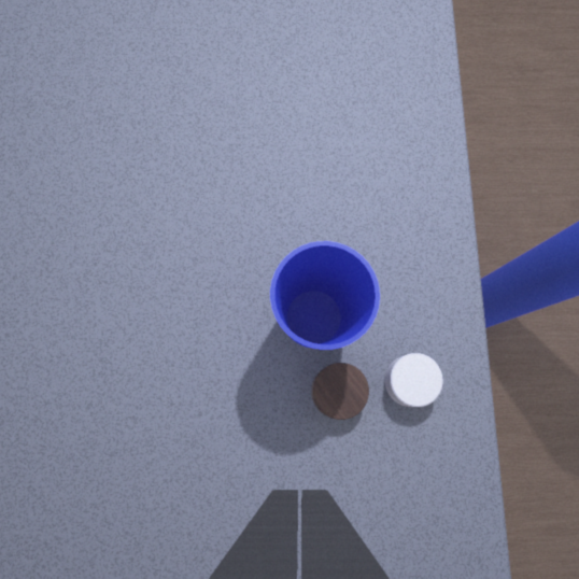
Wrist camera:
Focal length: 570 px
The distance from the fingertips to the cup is 372 mm.
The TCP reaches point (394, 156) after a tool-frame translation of 87 mm to the right, 94 mm up and 427 mm forward.
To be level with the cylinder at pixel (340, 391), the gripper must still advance 323 mm.
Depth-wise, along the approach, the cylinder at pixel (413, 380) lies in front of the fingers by 326 mm.
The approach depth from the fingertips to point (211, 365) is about 347 mm.
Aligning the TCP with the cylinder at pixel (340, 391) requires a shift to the right.
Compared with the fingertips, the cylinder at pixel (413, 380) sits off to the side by 91 mm to the right.
